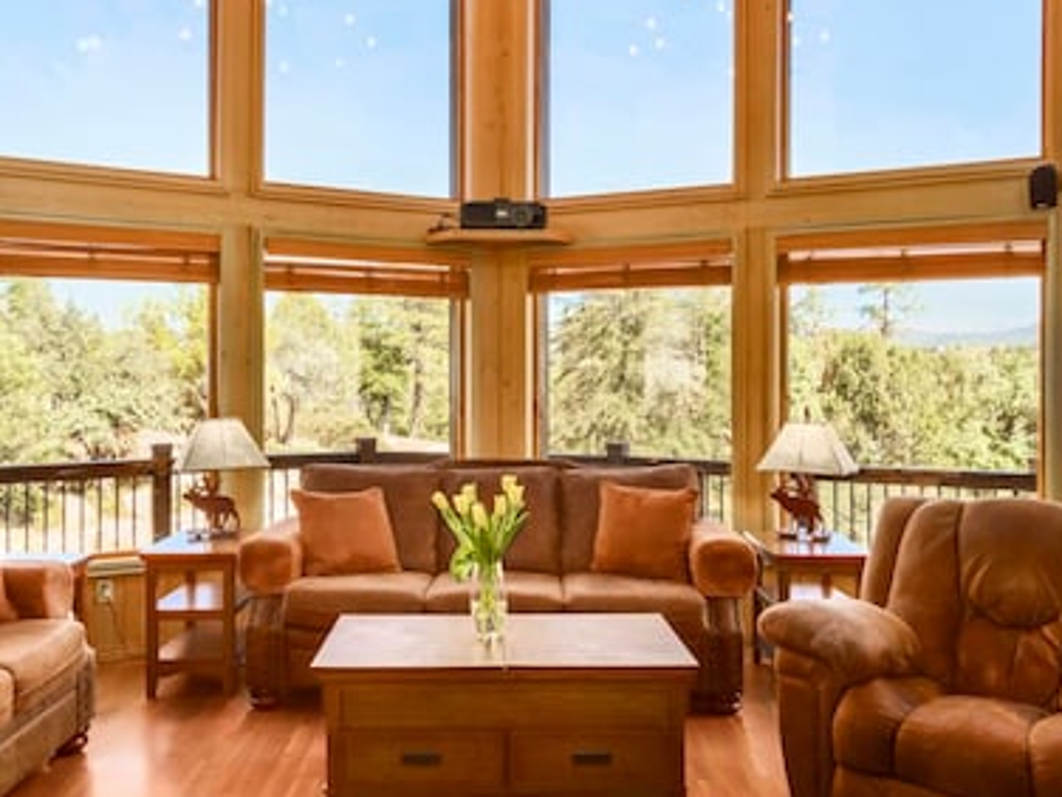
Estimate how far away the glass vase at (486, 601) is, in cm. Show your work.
Endpoints: (486, 564), (491, 650)
Real size ≈ 28.7 cm
Apparent size = √((491 − 486)² + (650 − 564)²) = 86 px
Focal length ≈ 950 px
Depth = focal length × real size ÷ apparent size = 950 × 28.7 ÷ 86 = 317.0 cm
